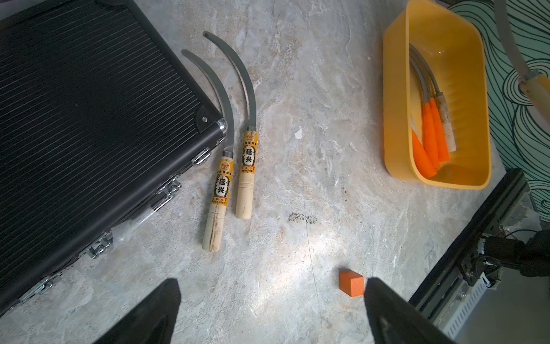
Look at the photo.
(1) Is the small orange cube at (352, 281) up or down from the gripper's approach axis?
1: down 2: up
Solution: 1: down
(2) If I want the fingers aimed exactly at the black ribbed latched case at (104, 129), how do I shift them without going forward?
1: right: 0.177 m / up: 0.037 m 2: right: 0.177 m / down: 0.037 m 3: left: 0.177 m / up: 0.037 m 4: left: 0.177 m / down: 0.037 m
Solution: 3: left: 0.177 m / up: 0.037 m
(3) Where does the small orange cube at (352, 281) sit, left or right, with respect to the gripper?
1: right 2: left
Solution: 1: right
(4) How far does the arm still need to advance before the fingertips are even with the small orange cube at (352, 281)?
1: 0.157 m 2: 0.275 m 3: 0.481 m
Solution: 1: 0.157 m
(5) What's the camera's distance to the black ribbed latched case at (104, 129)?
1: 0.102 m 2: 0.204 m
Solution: 2: 0.204 m
